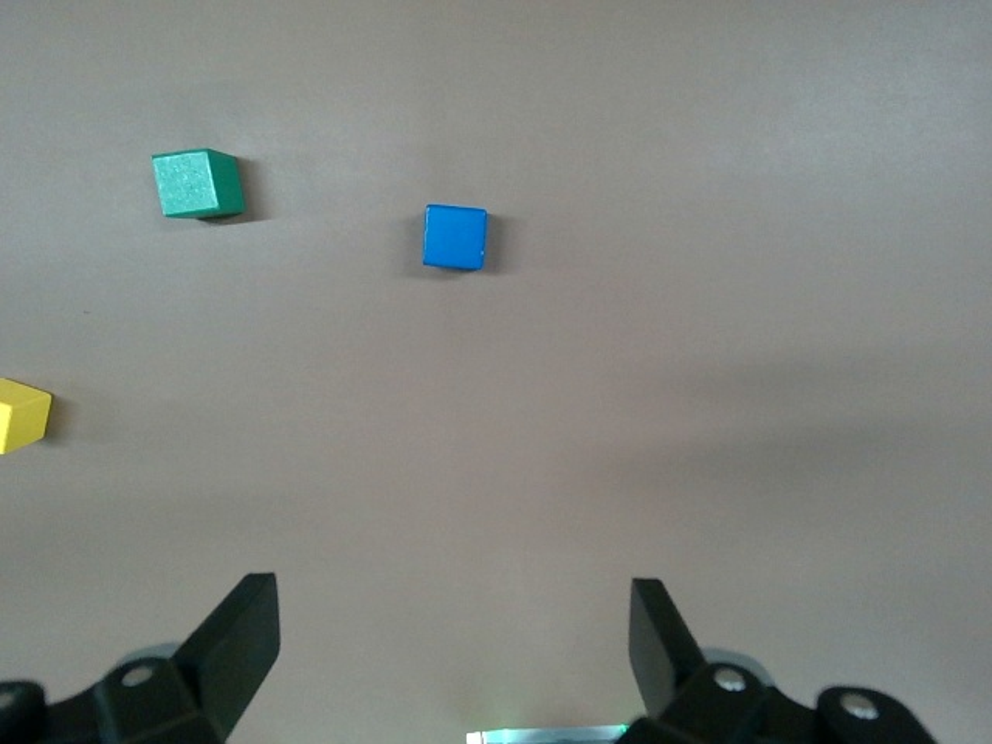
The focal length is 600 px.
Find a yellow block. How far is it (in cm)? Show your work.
Position in the image: (25, 406)
Endpoints: (26, 385), (26, 444)
Apparent size = 444 − 385 = 59 px
Actual size ≈ 5.6 cm
Depth = focal length × actual size ÷ apparent size = 600 × 5.6 ÷ 59 = 56.9 cm
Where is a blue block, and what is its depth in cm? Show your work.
Position in the image: (453, 228)
Endpoints: (453, 267), (456, 206)
Apparent size = √((456 − 453)² + (267 − 206)²) = 61 px
Actual size ≈ 4.8 cm
Depth = focal length × actual size ÷ apparent size = 600 × 4.8 ÷ 61 = 47.2 cm
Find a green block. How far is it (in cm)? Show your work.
Position in the image: (197, 182)
Endpoints: (159, 189), (238, 179)
Apparent size = √((238 − 159)² + (189 − 179)²) = 80 px
Actual size ≈ 6.3 cm
Depth = focal length × actual size ÷ apparent size = 600 × 6.3 ÷ 80 = 47.2 cm
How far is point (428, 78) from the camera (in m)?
0.514
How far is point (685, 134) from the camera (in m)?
0.520
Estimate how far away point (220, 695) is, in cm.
11.9
